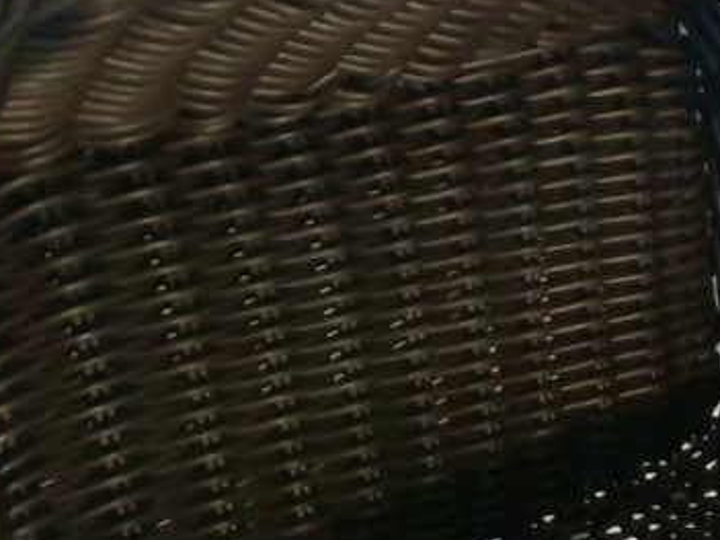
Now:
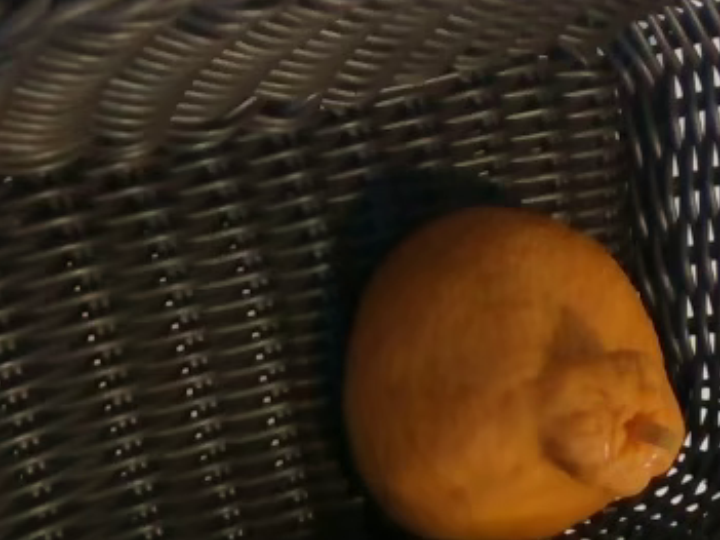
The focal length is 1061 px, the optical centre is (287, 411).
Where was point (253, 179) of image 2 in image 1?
[332, 154]
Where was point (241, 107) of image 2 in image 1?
[321, 81]
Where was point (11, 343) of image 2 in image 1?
[89, 314]
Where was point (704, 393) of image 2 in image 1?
out of view
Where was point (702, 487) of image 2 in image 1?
out of view
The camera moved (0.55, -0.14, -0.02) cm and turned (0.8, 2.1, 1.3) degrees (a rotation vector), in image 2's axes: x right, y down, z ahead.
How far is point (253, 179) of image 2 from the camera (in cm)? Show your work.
Same point in image 1: (332, 154)
Lens distortion: small
Without the rotation = (332, 154) rotated by (-0.8, -2.1, -1.3) degrees = (287, 169)
Parallax in x = 287 − 253 = 34 px
Pixels from centre = 287 − 287 = 0 px
Depth = (focal length × move right − pixels from centre × move ahead) ÷ parallax = (1061 × 0.55 − 0 × (-0.02)) ÷ 34 = (583.55 − 0) ÷ 34 = 583.55 ÷ 34 = 17.2 cm
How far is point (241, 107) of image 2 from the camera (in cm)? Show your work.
Same point in image 1: (321, 81)
Lens distortion: small
Without the rotation = (321, 81) rotated by (-0.8, -2.1, -1.3) degrees = (275, 97)
Parallax in x = 275 − 241 = 34 px
Pixels from centre = 275 − 287 = -12 px
Depth = (focal length × move right − pixels from centre × move ahead) ÷ parallax = (1061 × 0.55 − (-12) × (-0.02)) ÷ 34 = (583.55 − 0.24) ÷ 34 = 583.31 ÷ 34 = 17.2 cm
